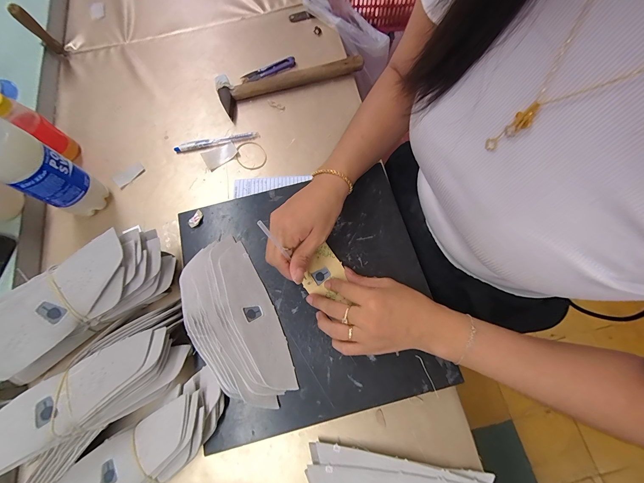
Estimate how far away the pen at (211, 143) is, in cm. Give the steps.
Edges: (174, 150), (257, 133)
Physical span across the line of sight ≈ 14.0 cm
Span in the image = √((257 - 174)² + (150 - 133)²) = 85 px
Focal length ≈ 280 px
Depth = focal length · physical span / span in the image = 280 · 14.0 / 85 = 46.1 cm
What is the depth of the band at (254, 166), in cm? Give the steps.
Edges: (235, 156), (267, 156)
Physical span across the line of sight ≈ 5.1 cm
Span in the image = 267 - 235 = 32 px
Depth = focal length · physical span / span in the image = 280 · 5.1 / 32 = 44.6 cm
